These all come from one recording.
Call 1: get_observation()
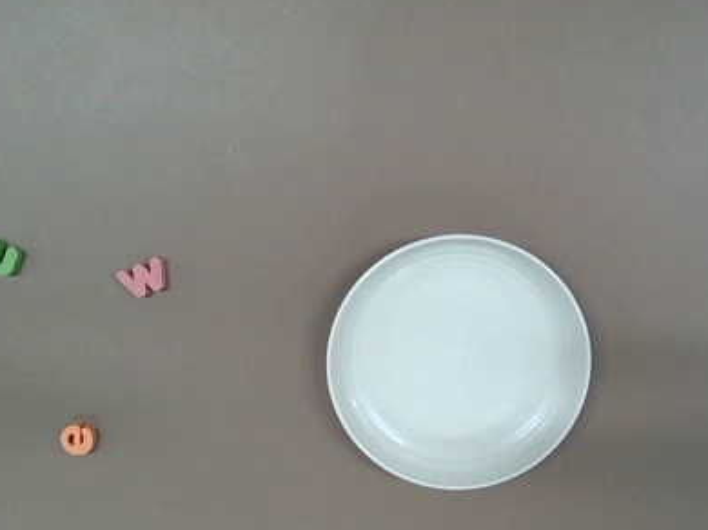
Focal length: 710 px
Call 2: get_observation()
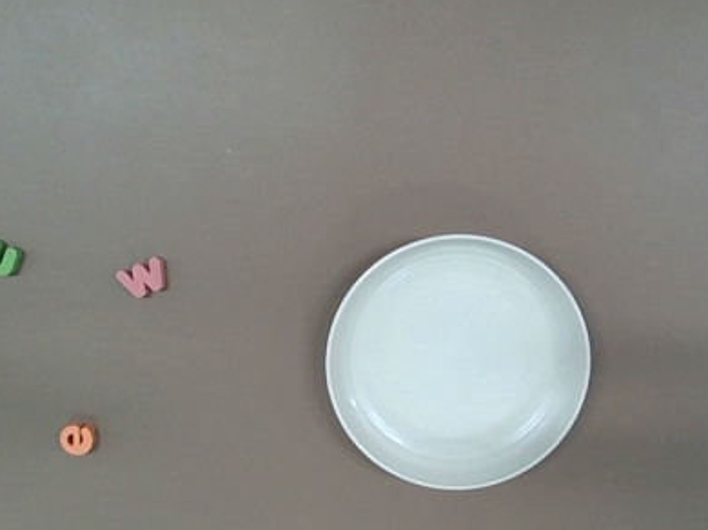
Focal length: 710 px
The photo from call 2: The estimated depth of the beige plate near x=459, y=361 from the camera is 547 millimetres.
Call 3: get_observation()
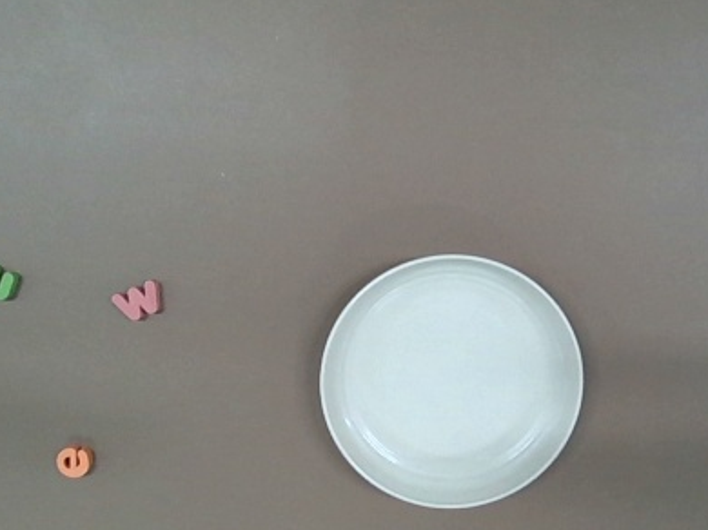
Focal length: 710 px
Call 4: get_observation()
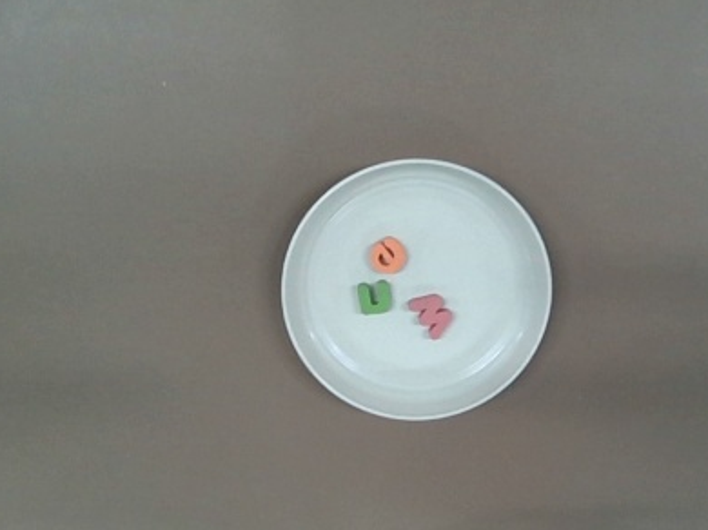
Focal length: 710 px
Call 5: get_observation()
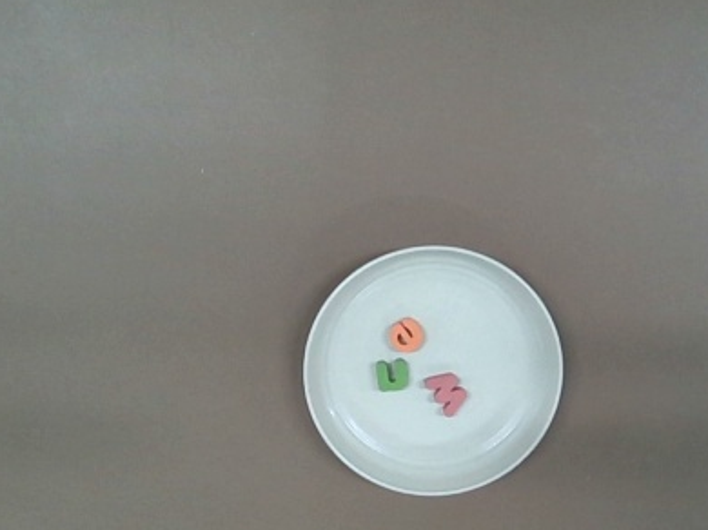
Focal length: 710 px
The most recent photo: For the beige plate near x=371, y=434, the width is 200 millimetres.
